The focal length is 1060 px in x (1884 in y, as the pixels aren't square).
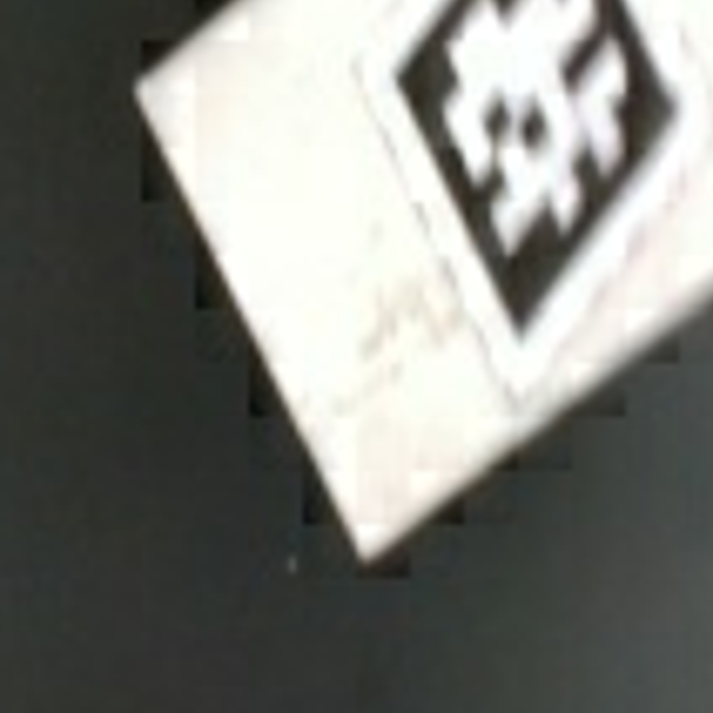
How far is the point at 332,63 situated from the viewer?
10.3 centimetres

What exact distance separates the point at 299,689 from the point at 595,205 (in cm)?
6.2

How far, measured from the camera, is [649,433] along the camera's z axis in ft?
0.463

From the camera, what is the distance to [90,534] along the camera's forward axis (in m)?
0.144

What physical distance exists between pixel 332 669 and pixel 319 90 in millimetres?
57

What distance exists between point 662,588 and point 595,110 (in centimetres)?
5.4

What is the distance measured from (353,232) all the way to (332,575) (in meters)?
0.046

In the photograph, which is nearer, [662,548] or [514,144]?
[514,144]

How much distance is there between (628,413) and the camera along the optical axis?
0.141m

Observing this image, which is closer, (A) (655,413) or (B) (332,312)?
(B) (332,312)

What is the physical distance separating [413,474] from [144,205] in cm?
5.1

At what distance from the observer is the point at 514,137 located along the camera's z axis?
4.06 inches

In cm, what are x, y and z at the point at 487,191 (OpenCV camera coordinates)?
(1.3, -0.9, 10.4)

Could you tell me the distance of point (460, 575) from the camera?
0.470 feet

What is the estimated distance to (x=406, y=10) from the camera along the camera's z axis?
102 millimetres

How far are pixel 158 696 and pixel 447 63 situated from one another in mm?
70

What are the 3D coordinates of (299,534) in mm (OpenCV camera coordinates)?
(-8, 13, 143)

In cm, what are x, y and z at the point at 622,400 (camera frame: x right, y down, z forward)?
(3.5, 0.3, 14.1)

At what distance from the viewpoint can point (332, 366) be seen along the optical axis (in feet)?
0.346

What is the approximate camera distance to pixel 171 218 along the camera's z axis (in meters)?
0.140

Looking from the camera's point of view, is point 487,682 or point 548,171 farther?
point 487,682
